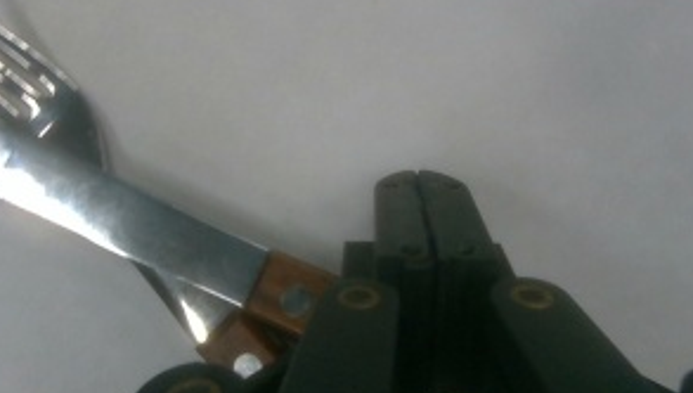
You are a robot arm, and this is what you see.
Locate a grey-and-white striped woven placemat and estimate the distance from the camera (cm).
I don't see any grey-and-white striped woven placemat in this image.
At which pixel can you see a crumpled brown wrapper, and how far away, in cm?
I can't see the crumpled brown wrapper here.
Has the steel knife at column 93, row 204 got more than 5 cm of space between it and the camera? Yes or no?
Yes
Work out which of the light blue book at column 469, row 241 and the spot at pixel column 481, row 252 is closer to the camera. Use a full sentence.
I can't find the light blue book in this picture.
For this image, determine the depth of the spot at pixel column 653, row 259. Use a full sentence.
The distance between the lens and the spot at pixel column 653, row 259 is 10.6 cm.
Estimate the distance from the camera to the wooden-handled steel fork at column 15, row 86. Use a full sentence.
In this image, the depth of the wooden-handled steel fork at column 15, row 86 is roughly 12.0 cm.
